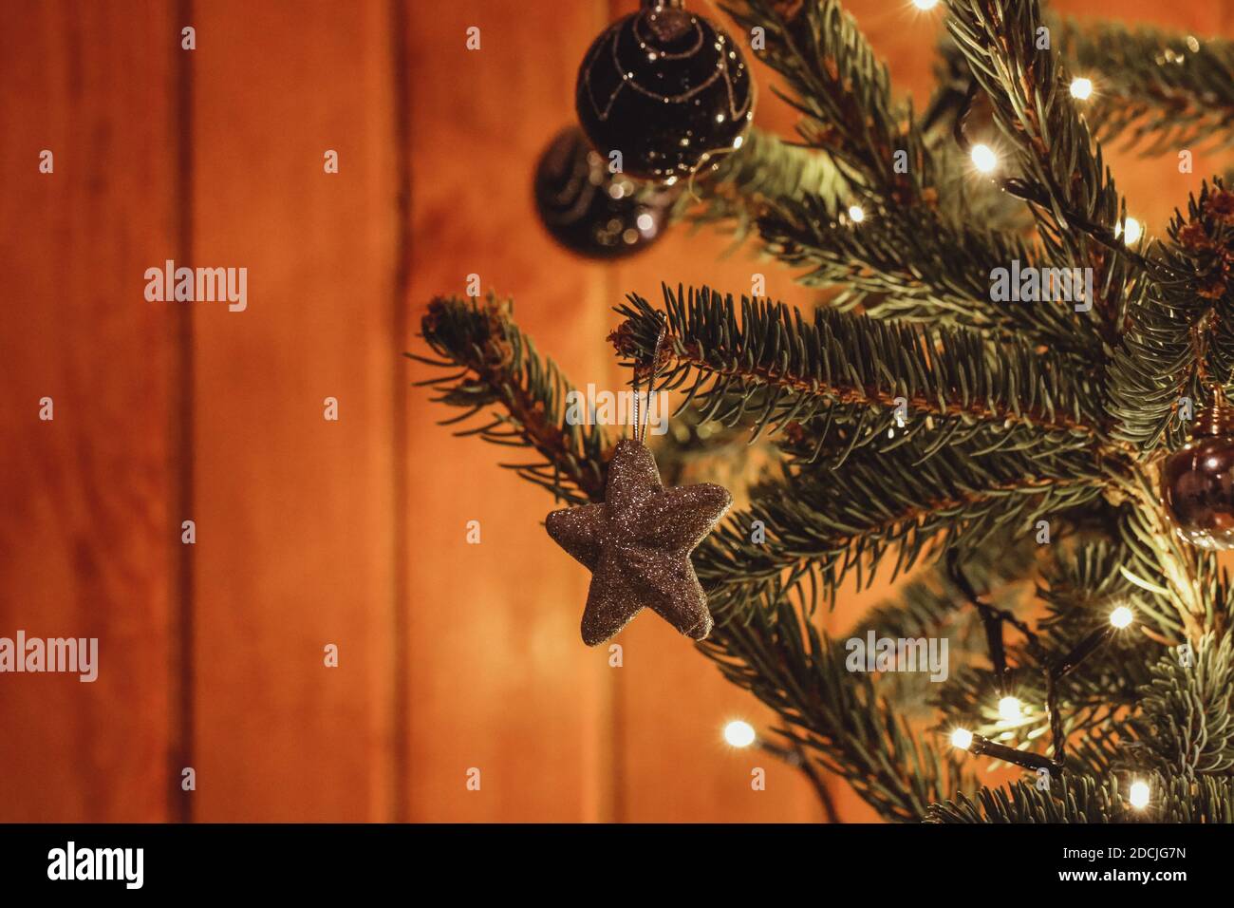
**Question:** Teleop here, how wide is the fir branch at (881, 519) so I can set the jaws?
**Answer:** 3.3 cm

